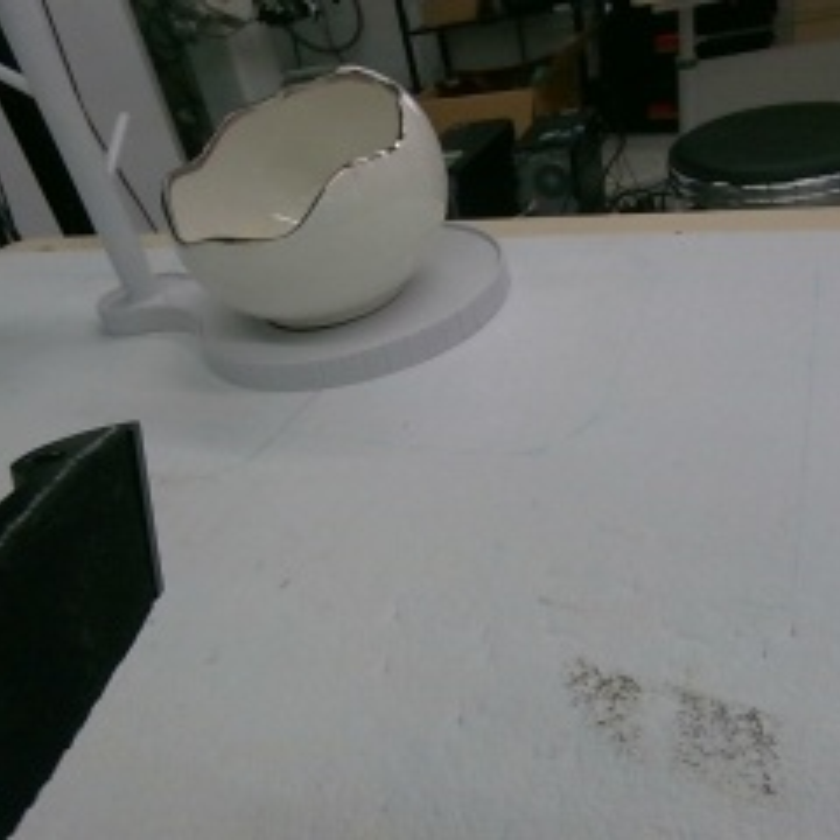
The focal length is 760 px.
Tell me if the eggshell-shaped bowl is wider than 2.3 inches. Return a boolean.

True

